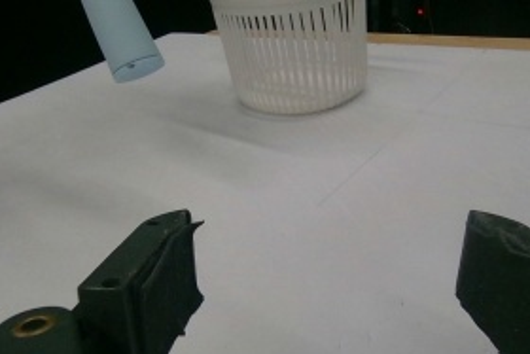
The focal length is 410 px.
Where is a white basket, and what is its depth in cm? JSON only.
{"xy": [294, 42], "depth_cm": 30.1}
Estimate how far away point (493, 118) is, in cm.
29.0
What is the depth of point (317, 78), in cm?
32.1
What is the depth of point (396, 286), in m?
0.186
